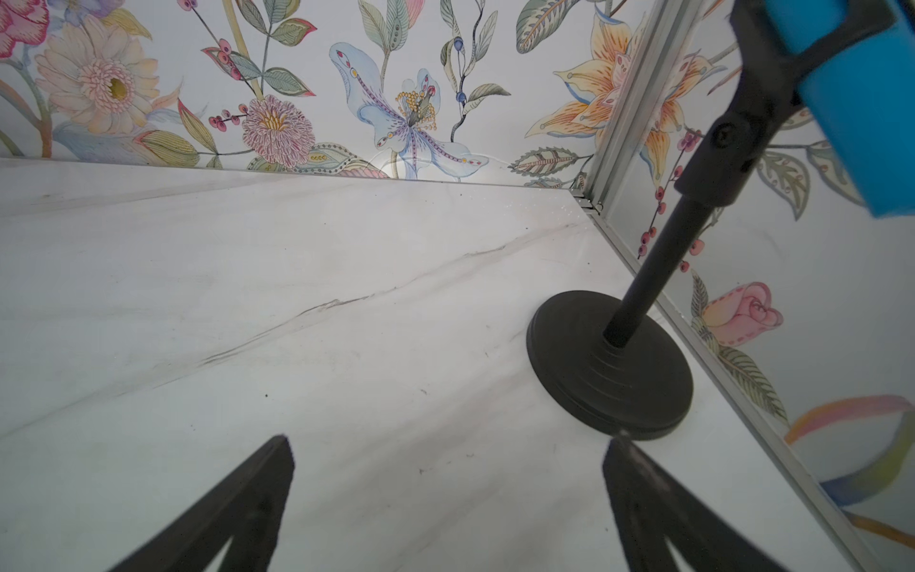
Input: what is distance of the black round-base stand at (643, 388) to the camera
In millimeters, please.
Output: 211
